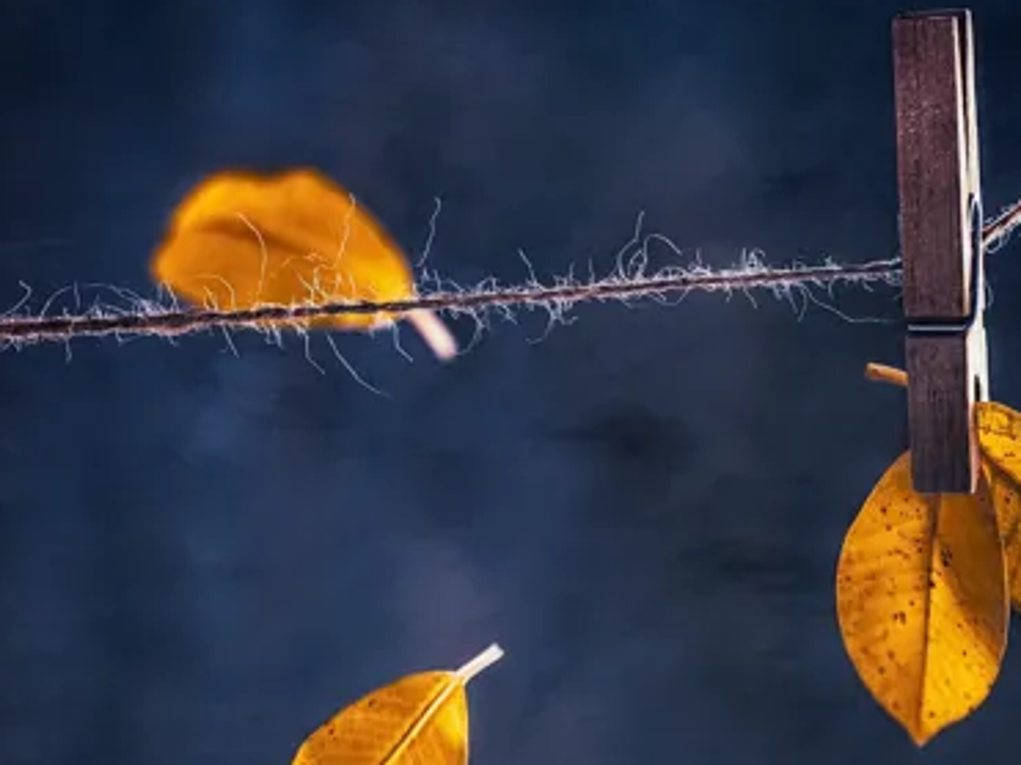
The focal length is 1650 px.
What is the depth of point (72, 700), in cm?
36.6
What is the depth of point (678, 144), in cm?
34.2
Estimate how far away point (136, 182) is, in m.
0.352
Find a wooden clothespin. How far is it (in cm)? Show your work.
Location: (939, 249)
Edge pixels: (934, 12), (950, 491)
Apparent size = √((950 − 934)² + (491 − 12)²) = 479 px
True size ≈ 7.1 cm
Depth = focal length × true size / apparent size = 1650 × 7.1 / 479 = 24.5 cm
